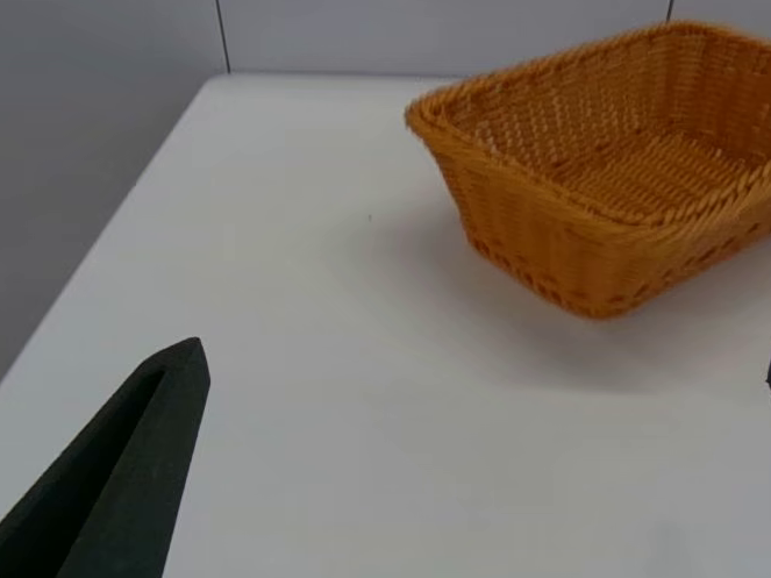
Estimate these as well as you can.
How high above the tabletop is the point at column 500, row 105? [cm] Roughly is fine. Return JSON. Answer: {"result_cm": 7}
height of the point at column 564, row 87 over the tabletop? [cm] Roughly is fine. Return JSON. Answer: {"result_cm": 7}
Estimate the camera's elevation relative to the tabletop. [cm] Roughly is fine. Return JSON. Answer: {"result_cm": 28}
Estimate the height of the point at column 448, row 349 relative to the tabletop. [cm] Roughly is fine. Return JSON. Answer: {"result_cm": 0}
